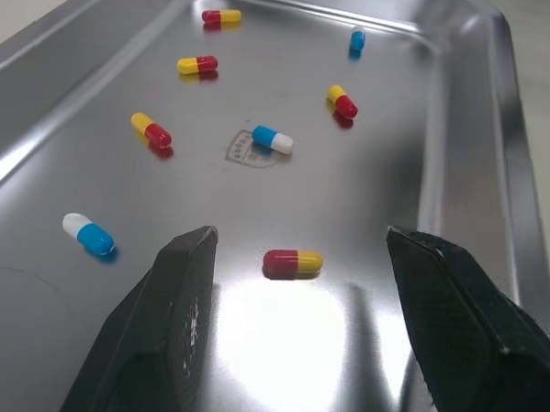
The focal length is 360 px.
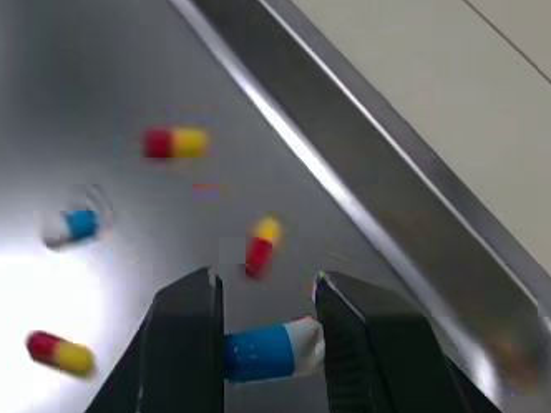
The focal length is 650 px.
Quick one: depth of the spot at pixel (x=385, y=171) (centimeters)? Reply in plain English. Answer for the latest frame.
23 cm, roughly.
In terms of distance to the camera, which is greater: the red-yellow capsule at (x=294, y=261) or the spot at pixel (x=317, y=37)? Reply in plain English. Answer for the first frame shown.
It would be the spot at pixel (x=317, y=37).
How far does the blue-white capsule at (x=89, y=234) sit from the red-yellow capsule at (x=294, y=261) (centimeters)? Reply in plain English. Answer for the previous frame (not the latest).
Looks like 7 cm.
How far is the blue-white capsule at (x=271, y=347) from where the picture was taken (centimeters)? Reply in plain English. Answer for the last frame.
That's 9 cm.
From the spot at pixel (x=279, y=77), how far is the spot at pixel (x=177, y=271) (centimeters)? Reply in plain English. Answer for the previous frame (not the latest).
About 14 cm apart.
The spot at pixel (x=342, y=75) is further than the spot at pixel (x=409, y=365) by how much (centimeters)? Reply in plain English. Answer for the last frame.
Estimated 17 cm.
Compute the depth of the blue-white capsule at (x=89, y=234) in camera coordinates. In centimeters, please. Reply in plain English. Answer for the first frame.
The blue-white capsule at (x=89, y=234) sits about 11 cm away.
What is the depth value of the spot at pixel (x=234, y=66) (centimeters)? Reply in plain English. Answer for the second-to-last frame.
It's roughly 19 cm from the lens.
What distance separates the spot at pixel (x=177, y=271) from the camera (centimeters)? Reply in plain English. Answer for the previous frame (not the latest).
Approximately 7 cm.
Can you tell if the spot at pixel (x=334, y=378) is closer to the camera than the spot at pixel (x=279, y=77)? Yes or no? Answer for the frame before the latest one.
Yes.
